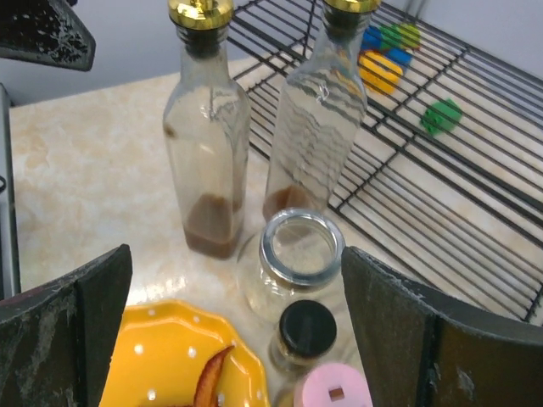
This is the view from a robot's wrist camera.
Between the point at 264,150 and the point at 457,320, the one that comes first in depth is the point at 457,320.
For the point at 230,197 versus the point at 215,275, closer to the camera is the point at 230,197.
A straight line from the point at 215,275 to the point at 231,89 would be 21.0 centimetres long.
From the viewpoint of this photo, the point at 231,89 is 23.9 centimetres away.
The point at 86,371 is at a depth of 10.2 centimetres.
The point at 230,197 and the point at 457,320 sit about 24.3 centimetres from each other.
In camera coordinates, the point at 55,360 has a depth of 8.5 centimetres.
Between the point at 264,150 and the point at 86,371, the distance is 40.1 centimetres.
